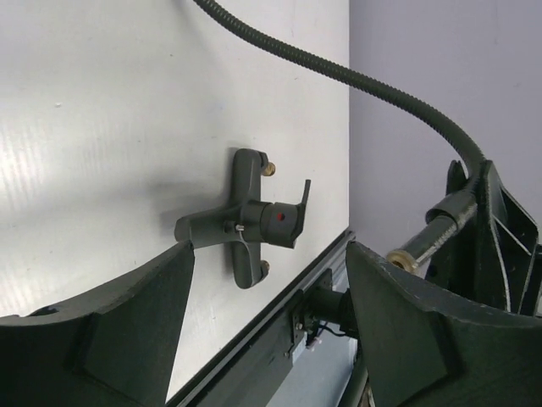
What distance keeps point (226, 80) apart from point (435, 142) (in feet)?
1.885

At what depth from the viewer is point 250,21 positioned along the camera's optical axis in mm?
420

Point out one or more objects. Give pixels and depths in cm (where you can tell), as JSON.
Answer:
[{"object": "hose", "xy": [366, 81]}, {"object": "fitting", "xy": [246, 223], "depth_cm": 37.5}]

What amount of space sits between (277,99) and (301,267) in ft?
1.014

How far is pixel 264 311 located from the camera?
0.524 metres

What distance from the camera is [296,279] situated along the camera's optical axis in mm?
620

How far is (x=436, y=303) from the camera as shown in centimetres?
7.9

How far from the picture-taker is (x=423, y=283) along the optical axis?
0.096m

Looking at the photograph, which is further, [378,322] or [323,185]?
[323,185]

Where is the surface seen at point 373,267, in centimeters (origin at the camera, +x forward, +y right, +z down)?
(11.0, 3.3, 1.9)

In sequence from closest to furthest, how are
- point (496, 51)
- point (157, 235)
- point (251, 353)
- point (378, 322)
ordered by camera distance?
point (378, 322), point (157, 235), point (251, 353), point (496, 51)

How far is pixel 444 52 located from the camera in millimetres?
712

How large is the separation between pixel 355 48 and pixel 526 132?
1.359 feet

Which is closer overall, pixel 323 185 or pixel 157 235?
pixel 157 235

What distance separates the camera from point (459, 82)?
0.714 metres

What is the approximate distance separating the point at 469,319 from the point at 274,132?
0.454 m

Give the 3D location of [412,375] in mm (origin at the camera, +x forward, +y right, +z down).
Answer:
(79, 33, 40)

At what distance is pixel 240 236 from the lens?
1.235ft
